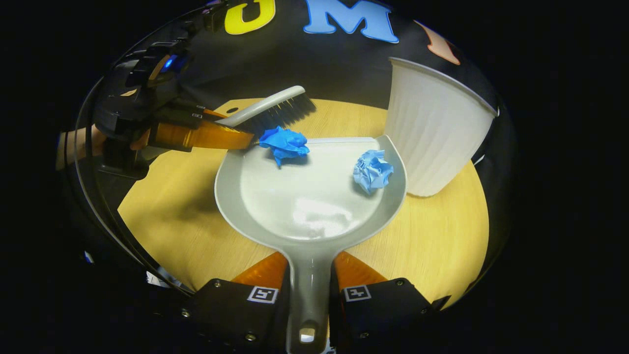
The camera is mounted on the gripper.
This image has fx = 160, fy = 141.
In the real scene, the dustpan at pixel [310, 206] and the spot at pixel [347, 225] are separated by 44 millimetres, point to point.
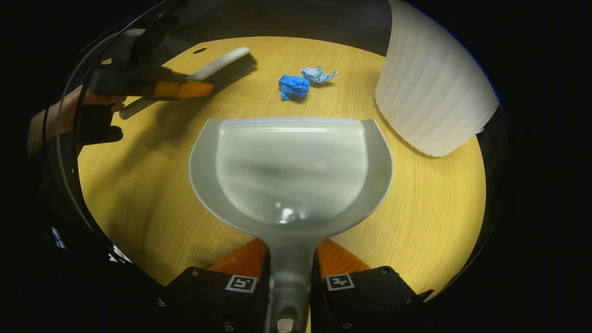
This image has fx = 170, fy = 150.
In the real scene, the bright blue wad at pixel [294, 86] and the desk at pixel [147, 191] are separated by 281 millimetres, point to point.
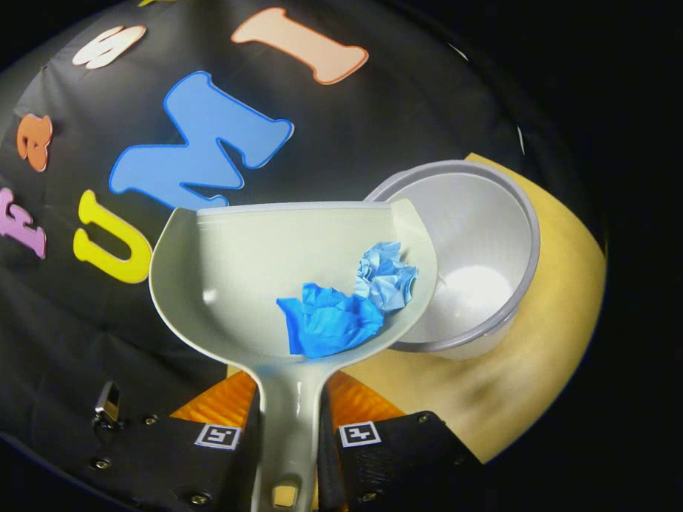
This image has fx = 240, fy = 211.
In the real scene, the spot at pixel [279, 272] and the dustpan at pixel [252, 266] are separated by 20 millimetres, point to point.
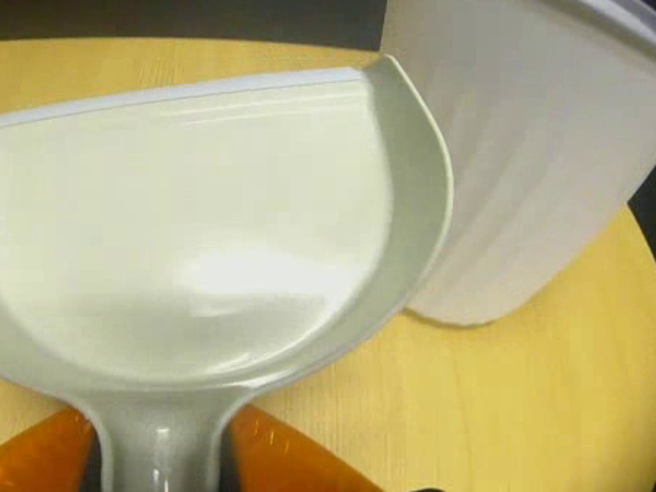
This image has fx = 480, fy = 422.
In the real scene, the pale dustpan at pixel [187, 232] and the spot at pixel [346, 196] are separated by 57 millimetres, point to point.
